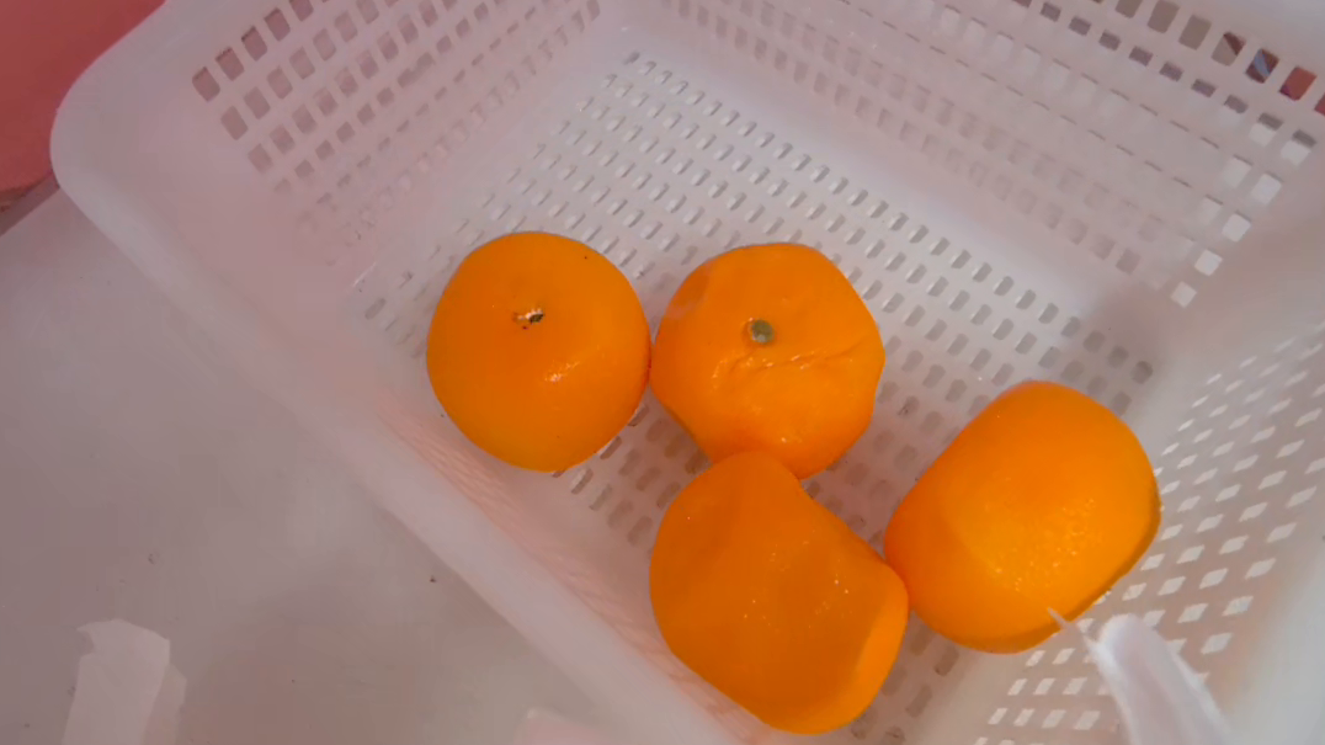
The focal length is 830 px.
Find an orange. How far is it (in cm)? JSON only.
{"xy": [778, 602], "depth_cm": 21.1}
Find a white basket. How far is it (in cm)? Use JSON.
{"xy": [671, 12], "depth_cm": 37.2}
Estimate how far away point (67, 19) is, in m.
0.38
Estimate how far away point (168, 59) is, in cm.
25.8
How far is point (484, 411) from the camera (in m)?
0.27
